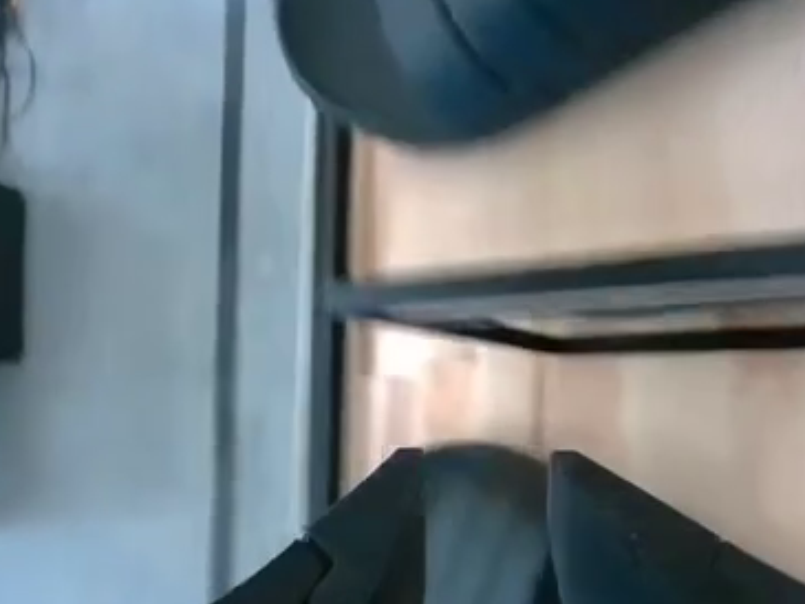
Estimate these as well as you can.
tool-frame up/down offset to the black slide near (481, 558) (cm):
down by 16.1
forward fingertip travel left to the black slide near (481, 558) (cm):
20.3
